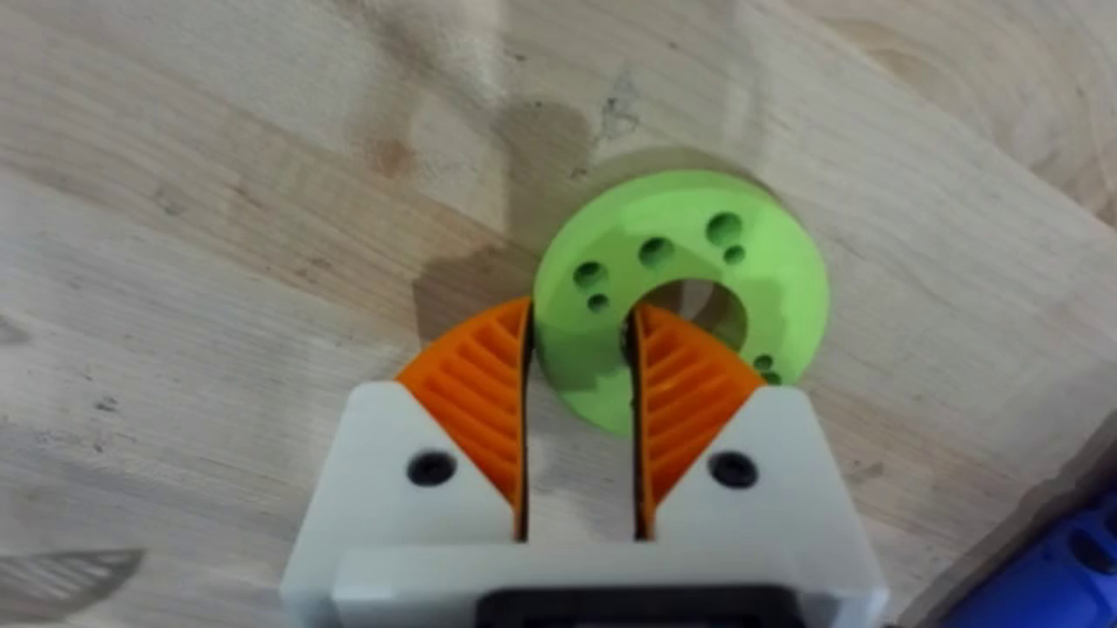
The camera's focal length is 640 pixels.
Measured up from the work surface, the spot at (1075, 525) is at 0.6 inches.
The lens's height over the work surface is 6.9 inches.
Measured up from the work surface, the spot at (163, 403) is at 0.0 inches.
